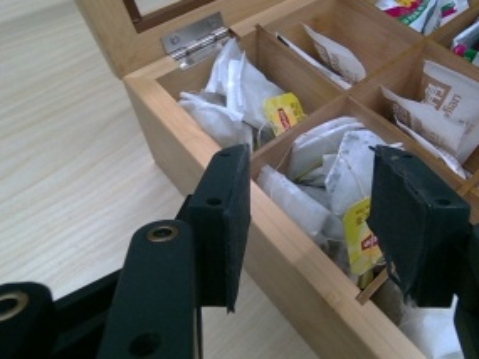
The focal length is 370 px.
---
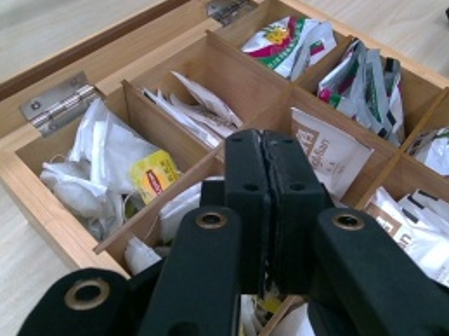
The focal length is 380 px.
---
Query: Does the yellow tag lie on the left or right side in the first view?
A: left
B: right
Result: B
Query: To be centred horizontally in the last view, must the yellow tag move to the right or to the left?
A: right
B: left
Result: A
